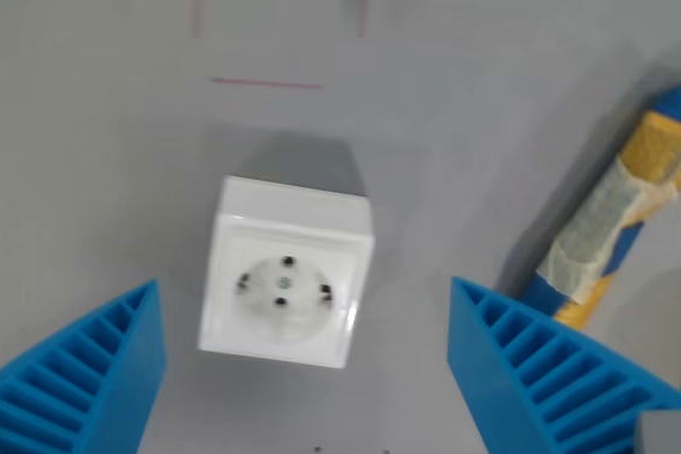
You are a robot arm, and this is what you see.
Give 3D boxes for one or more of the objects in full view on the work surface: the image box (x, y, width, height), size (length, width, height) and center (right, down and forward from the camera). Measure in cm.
white power socket: [199, 176, 176, 192]; [6.3, 6.1, 5.0]; [-2.4, 1.7, 30.6] cm

